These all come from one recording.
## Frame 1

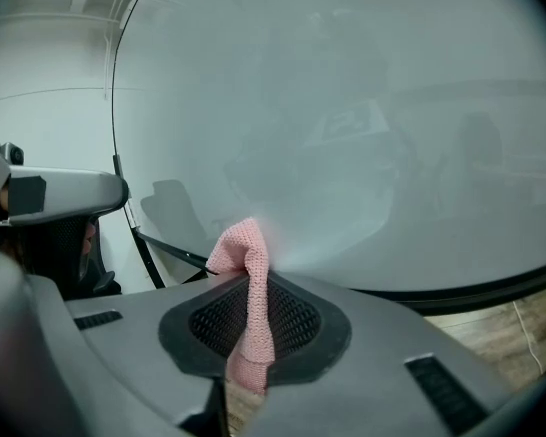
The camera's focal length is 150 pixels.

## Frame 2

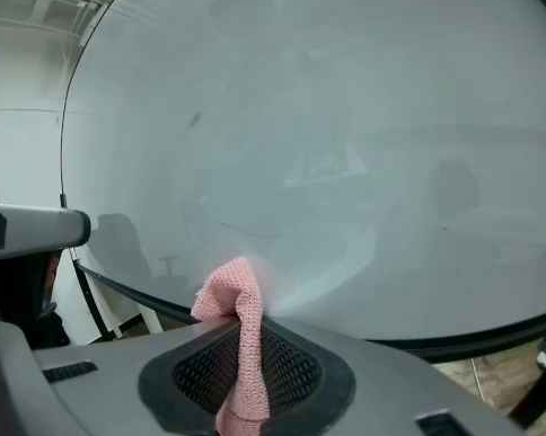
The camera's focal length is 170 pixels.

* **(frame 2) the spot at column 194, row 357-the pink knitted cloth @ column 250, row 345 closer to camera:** the spot at column 194, row 357
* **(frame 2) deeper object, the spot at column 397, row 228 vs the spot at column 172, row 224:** the spot at column 172, row 224
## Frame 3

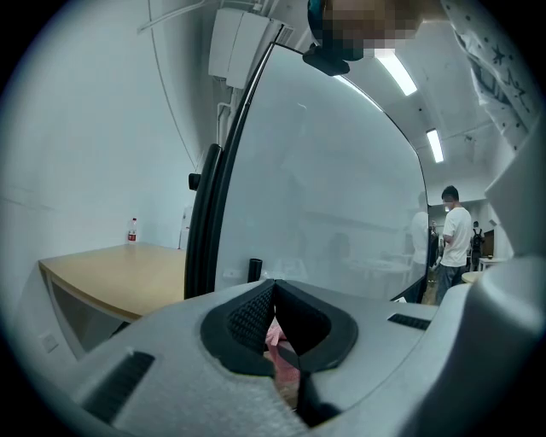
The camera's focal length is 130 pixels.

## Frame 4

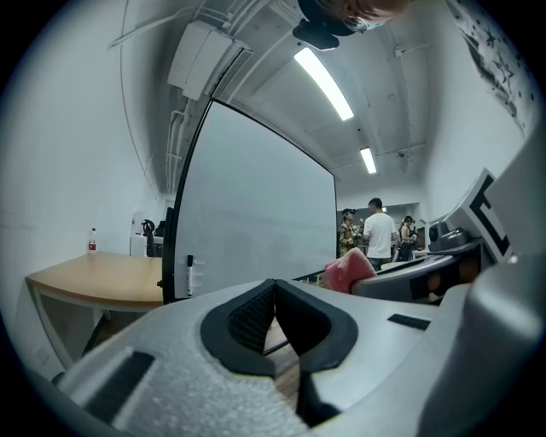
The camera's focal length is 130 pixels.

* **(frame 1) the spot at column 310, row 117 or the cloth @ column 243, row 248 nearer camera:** the spot at column 310, row 117
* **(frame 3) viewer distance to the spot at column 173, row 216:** 164 cm
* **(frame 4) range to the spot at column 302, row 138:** 286 cm
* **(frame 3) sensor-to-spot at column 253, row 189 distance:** 18 cm
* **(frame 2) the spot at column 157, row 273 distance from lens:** 14 cm
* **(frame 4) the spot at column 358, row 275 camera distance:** 12 cm
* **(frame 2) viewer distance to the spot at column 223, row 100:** 10 cm
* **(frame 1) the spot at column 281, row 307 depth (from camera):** 9 cm
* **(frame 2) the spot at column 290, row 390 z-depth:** 6 cm
